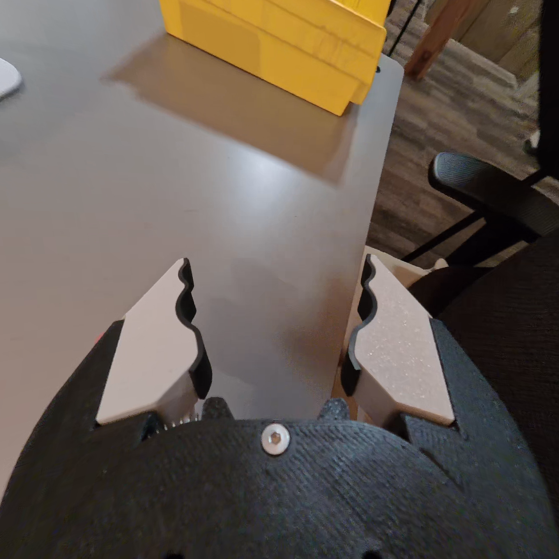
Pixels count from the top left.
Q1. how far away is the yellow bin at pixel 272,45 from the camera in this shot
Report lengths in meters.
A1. 0.297m

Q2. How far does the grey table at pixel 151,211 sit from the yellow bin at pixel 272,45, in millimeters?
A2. 271mm

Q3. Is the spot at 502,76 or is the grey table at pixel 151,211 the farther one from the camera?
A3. The spot at 502,76

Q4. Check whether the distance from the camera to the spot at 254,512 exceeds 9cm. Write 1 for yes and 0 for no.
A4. 0

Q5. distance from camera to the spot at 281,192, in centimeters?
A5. 26.4cm

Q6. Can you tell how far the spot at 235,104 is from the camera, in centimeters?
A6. 30.1cm

